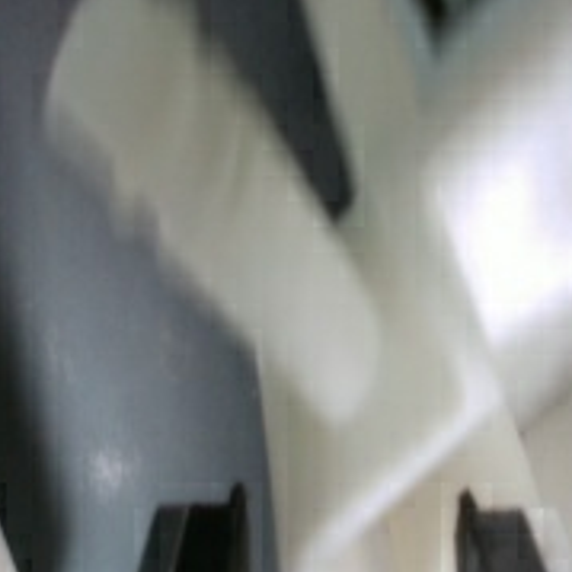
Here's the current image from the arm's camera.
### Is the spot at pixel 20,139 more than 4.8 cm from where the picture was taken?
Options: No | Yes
Yes

